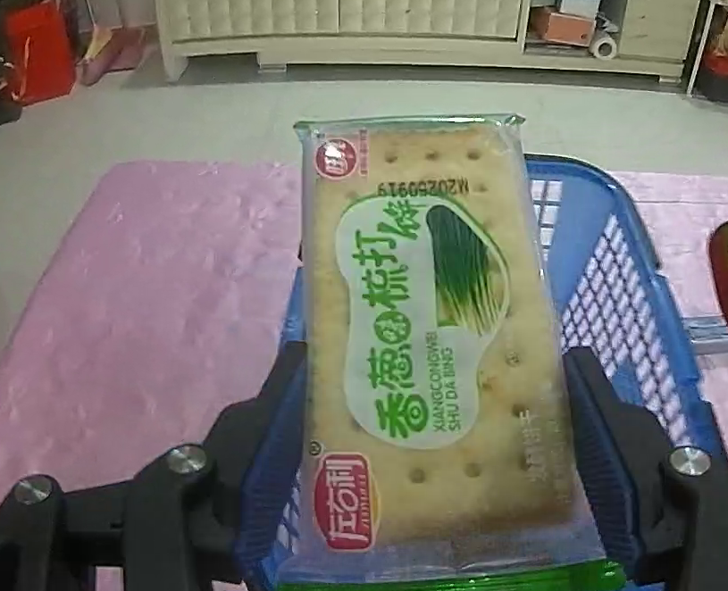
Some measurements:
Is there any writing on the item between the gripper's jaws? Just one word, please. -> Yes
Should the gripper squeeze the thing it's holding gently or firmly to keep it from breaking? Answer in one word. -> Gently
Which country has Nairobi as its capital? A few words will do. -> Kenya, in East Africa
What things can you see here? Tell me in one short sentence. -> I can see a packaged cracker held in a black gripper, a blue plastic basket, a pink covering, a pale floor and a cream-colored cabinet.
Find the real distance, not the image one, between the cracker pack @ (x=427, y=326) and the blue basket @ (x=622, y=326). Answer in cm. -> 19.2
